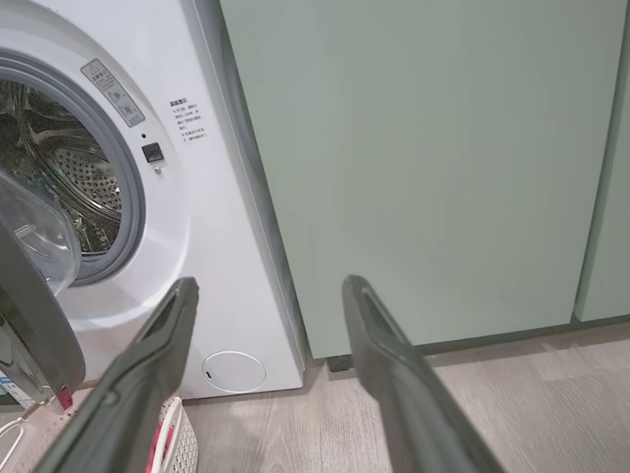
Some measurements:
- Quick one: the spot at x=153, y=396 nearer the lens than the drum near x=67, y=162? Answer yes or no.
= Yes.
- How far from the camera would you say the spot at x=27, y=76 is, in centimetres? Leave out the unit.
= 40.8
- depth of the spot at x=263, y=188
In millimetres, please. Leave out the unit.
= 511
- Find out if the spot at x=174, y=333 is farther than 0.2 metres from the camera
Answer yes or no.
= No.
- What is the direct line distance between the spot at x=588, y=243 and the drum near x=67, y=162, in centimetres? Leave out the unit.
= 77.1
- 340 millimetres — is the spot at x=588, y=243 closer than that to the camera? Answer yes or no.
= No.
